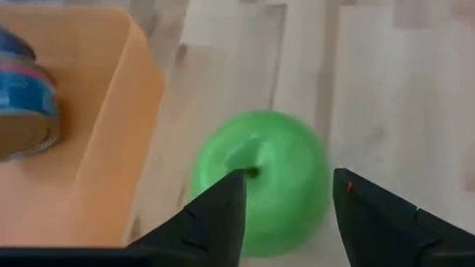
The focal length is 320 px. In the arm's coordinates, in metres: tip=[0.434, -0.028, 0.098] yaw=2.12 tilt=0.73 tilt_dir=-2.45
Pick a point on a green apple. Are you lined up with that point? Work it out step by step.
Green apple: at (265, 144)
Where the gripper would land if lowered vertically: (296, 198)
Error right in the picture: about -0.014 m
Error up in the picture: about 0.026 m
Picture right, in the arm's axes = (cos(yaw), sin(yaw)) = (cos(2.12), sin(2.12)) = (-0.522, 0.853)
Picture up, in the arm's axes = (-sin(yaw), cos(yaw)) = (-0.853, -0.522)
Move = error right * picture right + error up * picture up = -0.014 * (-0.522, 0.853) + 0.026 * (-0.853, -0.522) = (-0.015, -0.026) m
New position = tip + move = (0.434, -0.028) + (-0.015, -0.026) = (0.419, -0.054) m
Length of the move = sqrt((-0.015)^2 + (-0.026)^2) = 0.030 m
Lined up (within 0.02 m)? 0.030 >= 0.02, so no
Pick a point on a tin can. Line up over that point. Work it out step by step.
Tin can: at (1, 105)
Where the gripper would land if lowered vertically: (296, 198)
Error right in the picture: about -0.178 m
Error up in the picture: about 0.058 m
Picture right, in the arm's axes = (cos(yaw), sin(yaw)) = (cos(2.12), sin(2.12)) = (-0.522, 0.853)
Picture up, in the arm's axes = (-sin(yaw), cos(yaw)) = (-0.853, -0.522)
Move = error right * picture right + error up * picture up = -0.178 * (-0.522, 0.853) + 0.058 * (-0.853, -0.522) = (0.043, -0.182) m
New position = tip + move = (0.434, -0.028) + (0.043, -0.182) = (0.477, -0.210) m
Length of the move = sqrt(0.043^2 + (-0.182)^2) = 0.187 m
Lined up already (within 0.02 m)? 0.187 >= 0.02, so no
